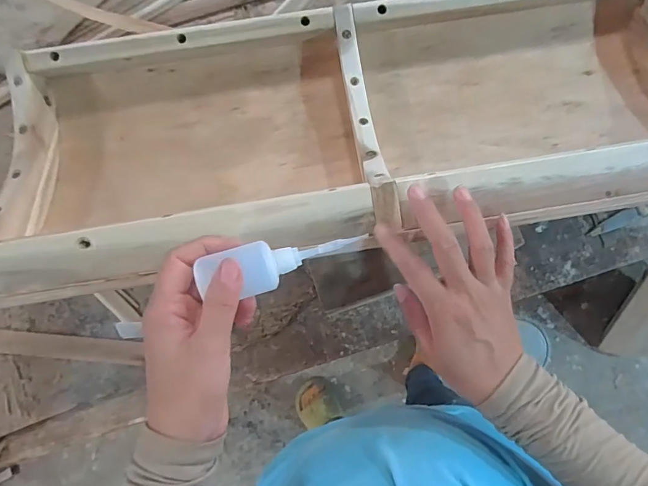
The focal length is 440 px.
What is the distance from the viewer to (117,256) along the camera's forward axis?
1.172ft

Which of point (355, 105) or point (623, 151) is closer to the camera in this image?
point (623, 151)

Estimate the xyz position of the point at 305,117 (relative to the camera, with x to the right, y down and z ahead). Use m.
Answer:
(-0.018, -0.142, 0.505)

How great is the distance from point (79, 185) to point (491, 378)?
454 millimetres

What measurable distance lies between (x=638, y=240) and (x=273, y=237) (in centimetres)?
40.7

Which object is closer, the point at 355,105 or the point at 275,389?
the point at 355,105

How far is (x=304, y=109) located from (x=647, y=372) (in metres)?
1.280

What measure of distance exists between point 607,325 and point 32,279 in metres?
1.354

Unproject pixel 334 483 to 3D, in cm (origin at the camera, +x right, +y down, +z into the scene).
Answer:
(0.8, 16.8, 30.4)

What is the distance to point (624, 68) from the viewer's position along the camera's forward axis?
489mm

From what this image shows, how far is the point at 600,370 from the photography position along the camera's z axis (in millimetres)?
1193

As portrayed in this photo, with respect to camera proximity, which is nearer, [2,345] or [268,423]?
[2,345]

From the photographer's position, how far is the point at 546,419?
291 millimetres

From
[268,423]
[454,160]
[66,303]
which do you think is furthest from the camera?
[268,423]

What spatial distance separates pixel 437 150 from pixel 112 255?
323 mm

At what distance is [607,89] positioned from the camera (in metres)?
0.482

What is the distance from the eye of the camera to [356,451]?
0.324 metres

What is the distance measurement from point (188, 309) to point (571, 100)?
0.467 m

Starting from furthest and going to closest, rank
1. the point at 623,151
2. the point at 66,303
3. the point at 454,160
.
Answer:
the point at 66,303 > the point at 454,160 > the point at 623,151

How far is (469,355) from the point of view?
1.011 ft

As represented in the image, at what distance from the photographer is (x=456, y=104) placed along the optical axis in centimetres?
48.7

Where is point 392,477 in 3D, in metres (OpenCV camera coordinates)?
(0.048, 0.161, 0.297)

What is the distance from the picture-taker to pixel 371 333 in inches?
18.56
